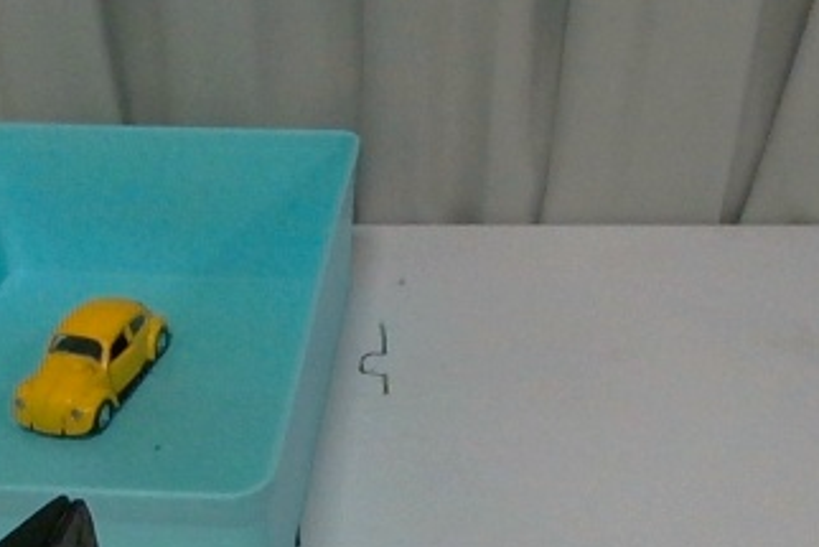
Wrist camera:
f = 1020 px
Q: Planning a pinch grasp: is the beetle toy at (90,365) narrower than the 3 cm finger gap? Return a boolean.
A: false
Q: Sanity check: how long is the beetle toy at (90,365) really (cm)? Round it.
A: End to end, the beetle toy at (90,365) spans about 8 cm.
